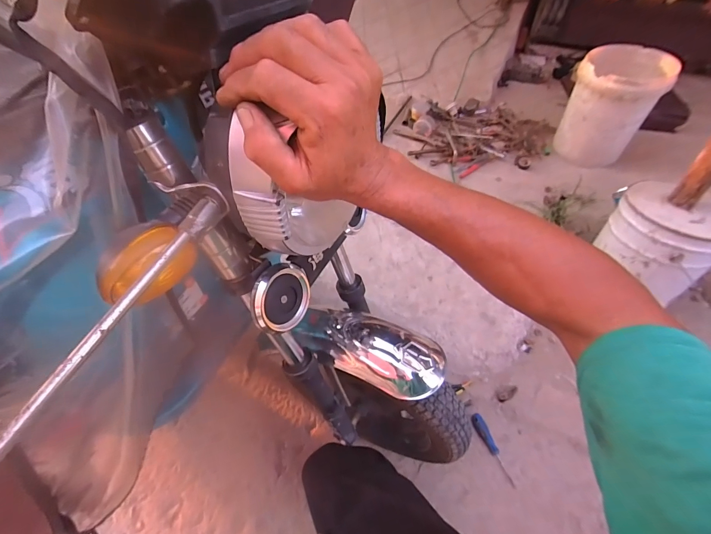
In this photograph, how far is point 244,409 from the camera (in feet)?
3.057

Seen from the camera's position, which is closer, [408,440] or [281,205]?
[281,205]

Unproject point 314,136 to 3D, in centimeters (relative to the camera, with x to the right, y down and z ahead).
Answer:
(-2.6, -8.5, 21.8)

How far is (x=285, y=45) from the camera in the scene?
0.204 m

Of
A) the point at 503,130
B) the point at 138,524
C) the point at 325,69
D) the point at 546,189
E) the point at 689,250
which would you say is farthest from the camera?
the point at 503,130

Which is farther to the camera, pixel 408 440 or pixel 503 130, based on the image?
pixel 503 130

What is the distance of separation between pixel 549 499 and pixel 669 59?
160.6cm

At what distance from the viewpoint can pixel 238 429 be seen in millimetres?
904

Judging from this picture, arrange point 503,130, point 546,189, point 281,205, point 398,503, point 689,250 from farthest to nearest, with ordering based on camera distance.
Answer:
point 503,130, point 546,189, point 689,250, point 398,503, point 281,205

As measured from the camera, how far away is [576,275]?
0.273m

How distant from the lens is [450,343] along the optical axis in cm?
106.0

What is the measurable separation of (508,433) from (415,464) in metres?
0.292

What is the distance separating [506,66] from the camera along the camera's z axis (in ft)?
7.092

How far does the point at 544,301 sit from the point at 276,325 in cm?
26.9

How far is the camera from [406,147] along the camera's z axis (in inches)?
63.18

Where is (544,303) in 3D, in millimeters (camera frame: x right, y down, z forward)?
(159, 31, 282)

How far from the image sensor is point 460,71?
193.4 cm

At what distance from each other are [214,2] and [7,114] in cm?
16.5

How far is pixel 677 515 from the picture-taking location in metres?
0.200

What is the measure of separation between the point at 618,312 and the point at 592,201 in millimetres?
1389

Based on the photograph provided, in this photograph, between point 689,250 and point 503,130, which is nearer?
point 689,250

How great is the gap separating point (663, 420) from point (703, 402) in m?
0.025

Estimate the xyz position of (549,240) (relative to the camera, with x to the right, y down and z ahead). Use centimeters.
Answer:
(16.1, -2.2, 27.8)
